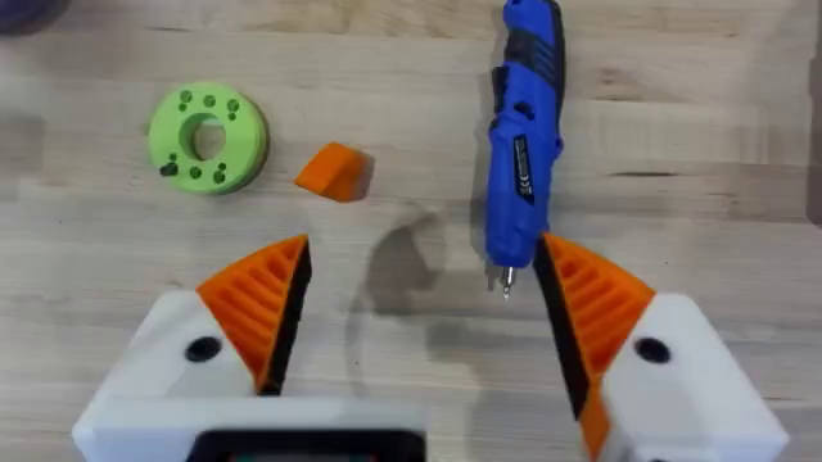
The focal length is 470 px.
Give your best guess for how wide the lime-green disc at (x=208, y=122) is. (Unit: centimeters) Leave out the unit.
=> 9.3
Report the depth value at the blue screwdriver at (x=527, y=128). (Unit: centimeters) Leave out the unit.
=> 33.7
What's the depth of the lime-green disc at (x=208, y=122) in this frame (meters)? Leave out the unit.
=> 0.385
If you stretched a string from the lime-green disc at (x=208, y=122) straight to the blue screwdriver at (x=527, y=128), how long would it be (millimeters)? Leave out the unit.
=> 255
